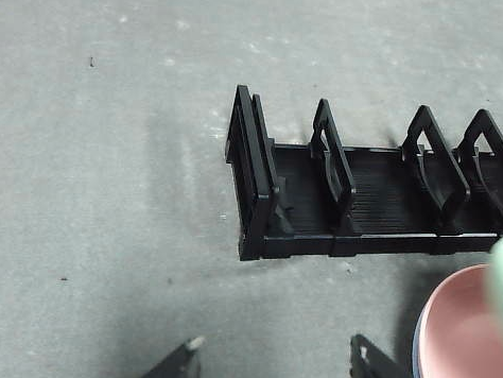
- Is the gripper currently to the right of the black rack located at <406, 200>, so that it must move left? True or false?
= false
- Tell me the along-axis distance from the gripper's tips to the black rack located at <406, 200>. (Unit: inches)
= 12.9
